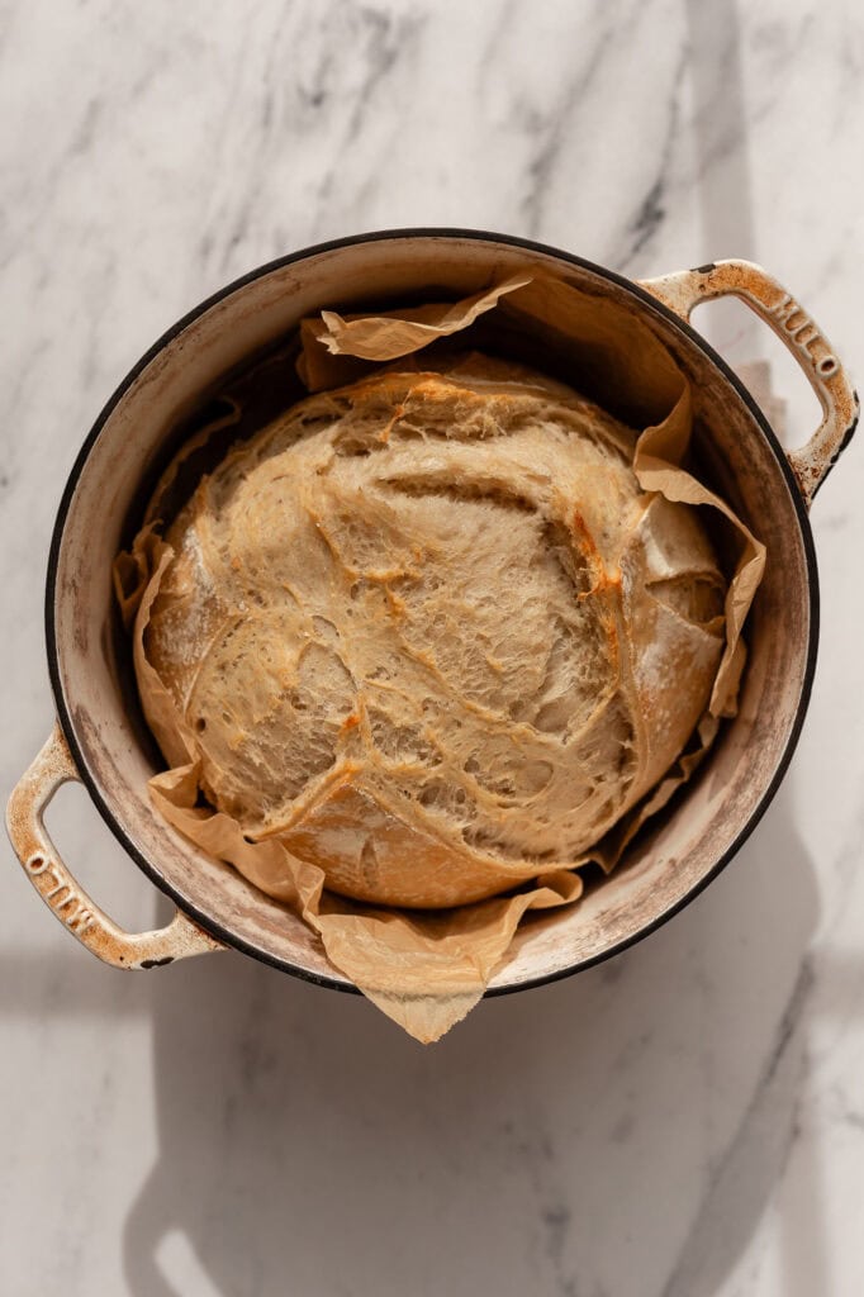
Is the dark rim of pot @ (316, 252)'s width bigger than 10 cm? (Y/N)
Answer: Y.
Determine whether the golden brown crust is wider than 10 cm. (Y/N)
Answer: Y.
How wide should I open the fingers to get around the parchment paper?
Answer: About 25.4 cm.
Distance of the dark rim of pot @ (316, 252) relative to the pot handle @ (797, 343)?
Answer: About 16.6 cm.
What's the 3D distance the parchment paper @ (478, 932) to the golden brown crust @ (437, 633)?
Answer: About 11.3 cm.
